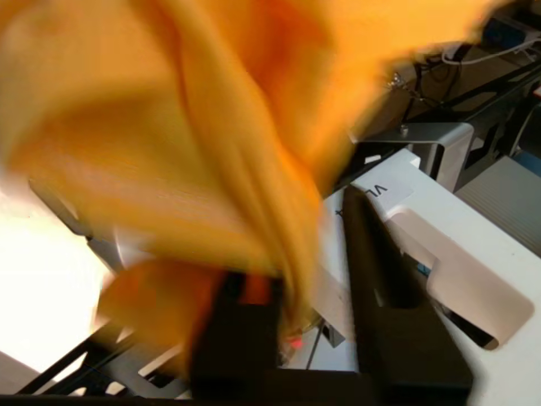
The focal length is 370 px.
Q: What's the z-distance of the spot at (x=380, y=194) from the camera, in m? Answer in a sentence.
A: The spot at (x=380, y=194) sits 0.365 m from the camera.
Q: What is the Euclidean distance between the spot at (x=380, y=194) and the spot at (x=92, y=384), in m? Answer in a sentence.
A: As the crow flies, the spot at (x=380, y=194) to the spot at (x=92, y=384) is 0.308 m.
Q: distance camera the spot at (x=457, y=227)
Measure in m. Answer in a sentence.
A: The spot at (x=457, y=227) lies at roughly 0.326 m from the camera.
